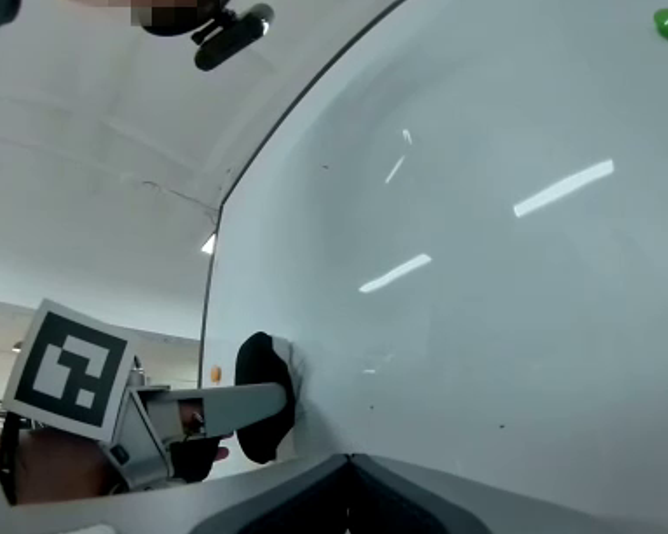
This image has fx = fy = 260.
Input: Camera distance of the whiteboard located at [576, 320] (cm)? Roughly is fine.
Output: Around 9 cm.
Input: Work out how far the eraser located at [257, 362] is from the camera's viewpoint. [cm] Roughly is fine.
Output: Around 22 cm.
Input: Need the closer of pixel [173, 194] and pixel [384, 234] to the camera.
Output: Pixel [384, 234].
